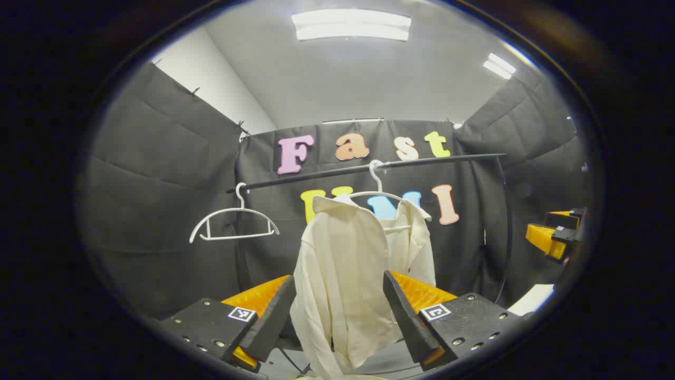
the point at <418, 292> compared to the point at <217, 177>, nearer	the point at <418, 292>
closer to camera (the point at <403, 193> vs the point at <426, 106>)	the point at <403, 193>
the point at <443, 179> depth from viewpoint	90.7 centimetres
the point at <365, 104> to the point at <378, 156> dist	185.5 centimetres
